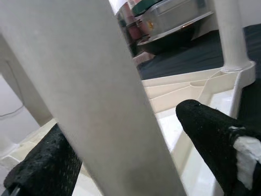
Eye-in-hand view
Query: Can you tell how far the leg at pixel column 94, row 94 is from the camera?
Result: 0.059 m.
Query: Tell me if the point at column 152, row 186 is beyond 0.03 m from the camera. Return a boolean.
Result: True
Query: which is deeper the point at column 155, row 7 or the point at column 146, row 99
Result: The point at column 155, row 7.
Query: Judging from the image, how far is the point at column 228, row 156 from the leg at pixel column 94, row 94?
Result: 0.056 m.
